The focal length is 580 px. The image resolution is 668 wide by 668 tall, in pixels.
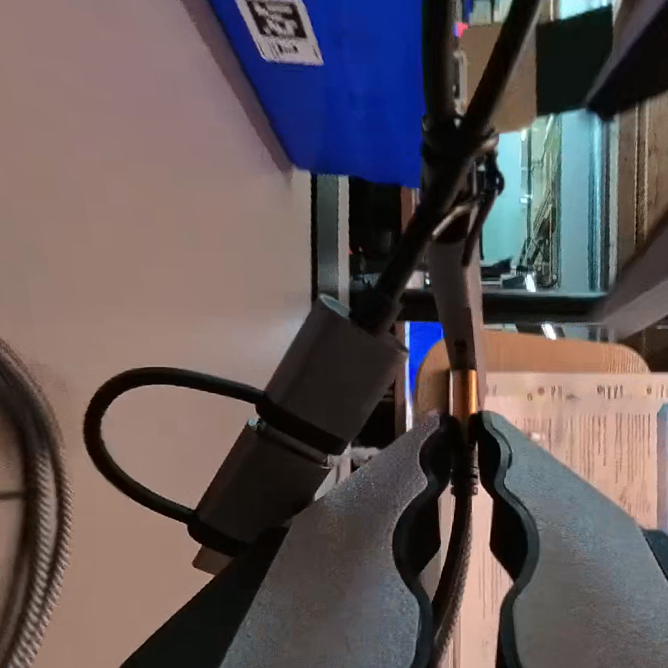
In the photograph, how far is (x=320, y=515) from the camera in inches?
3.77

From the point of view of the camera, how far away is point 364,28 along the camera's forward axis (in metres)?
0.300

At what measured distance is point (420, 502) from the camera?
96 millimetres

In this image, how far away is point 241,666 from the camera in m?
0.068

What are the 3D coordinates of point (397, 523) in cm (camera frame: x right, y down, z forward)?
(1.0, 3.1, 9.0)

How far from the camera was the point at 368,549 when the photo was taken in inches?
3.36

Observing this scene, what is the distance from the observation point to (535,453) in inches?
4.16

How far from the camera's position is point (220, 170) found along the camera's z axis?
1.031ft

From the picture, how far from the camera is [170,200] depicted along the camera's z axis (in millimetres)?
257

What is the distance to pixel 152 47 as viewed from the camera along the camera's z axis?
256 millimetres

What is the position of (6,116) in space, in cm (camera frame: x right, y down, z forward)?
(-7.3, -4.7, 17.4)
